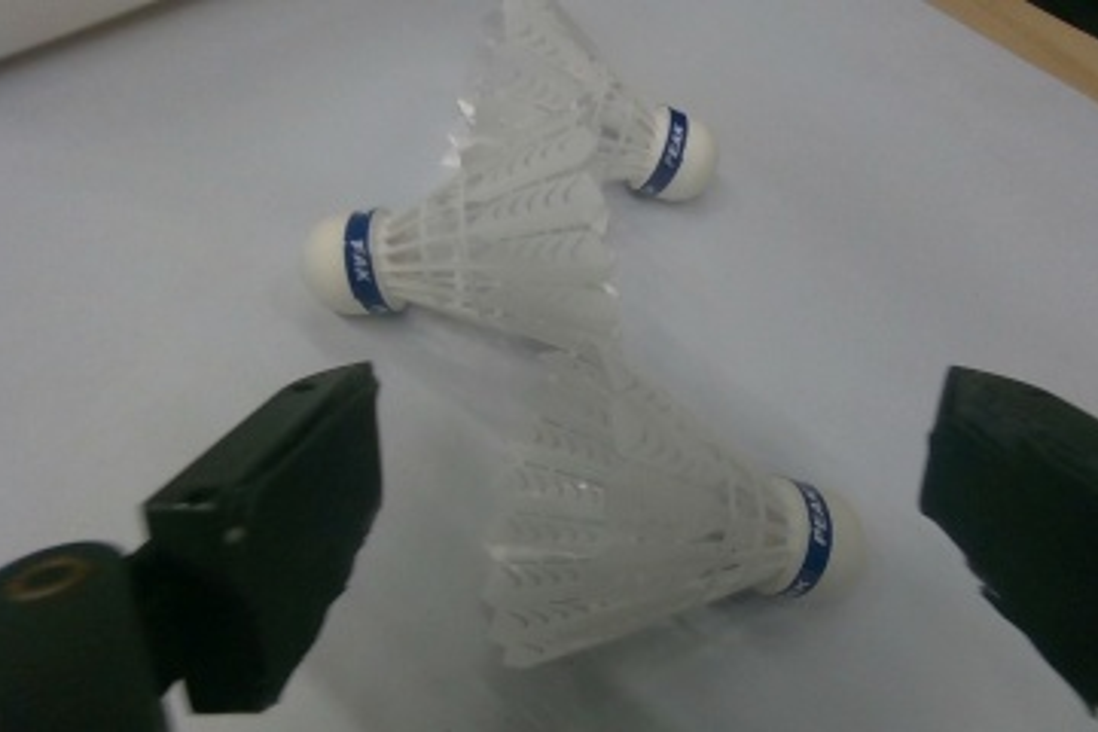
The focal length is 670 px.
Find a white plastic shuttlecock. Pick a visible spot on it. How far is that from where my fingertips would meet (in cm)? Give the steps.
Where the fingertips would meet: at (636, 403), depth ≈ 11.2 cm
White plastic shuttlecock: at (645, 526), depth ≈ 11.4 cm
Ahead = object depth - fingertip depth = 11.4 - 11.2 = 0.2 cm
Right of the fingertips ≈ 0.2 cm
Down from the fingertips ≈ 2.1 cm
Straight-line distance = √(ahead² + right² + down²) = √(0.2² + 0.2² + 2.1²) = 2.1 cm
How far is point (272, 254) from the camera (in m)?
0.180
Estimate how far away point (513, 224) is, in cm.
13.9
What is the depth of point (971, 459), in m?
0.082
